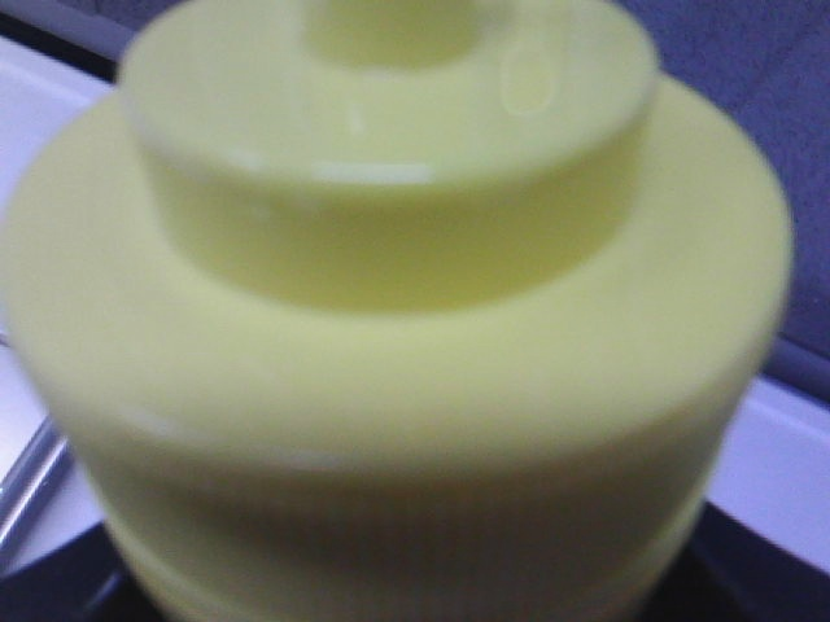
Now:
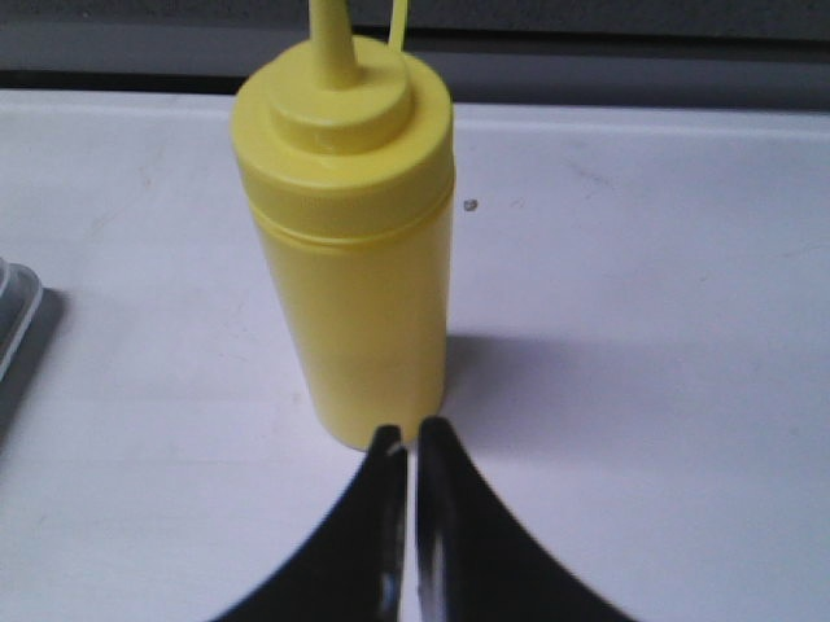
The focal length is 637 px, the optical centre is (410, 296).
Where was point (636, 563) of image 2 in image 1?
out of view
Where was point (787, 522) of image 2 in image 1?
out of view
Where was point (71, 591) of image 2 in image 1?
out of view
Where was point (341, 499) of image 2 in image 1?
on the gripper
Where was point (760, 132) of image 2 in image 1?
[827, 432]
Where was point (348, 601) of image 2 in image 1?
on the gripper
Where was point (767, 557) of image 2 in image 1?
out of view
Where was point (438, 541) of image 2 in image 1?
on the gripper
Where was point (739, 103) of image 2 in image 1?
[819, 388]
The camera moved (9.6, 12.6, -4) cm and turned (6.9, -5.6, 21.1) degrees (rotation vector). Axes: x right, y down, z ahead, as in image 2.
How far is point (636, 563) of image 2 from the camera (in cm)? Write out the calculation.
Same point in image 1: out of view, so can't triangulate
Estimated depth ≈ 25.7 cm
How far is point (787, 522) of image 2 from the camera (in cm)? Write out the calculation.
Same point in image 1: out of view, so can't triangulate
Estimated depth ≈ 26.5 cm
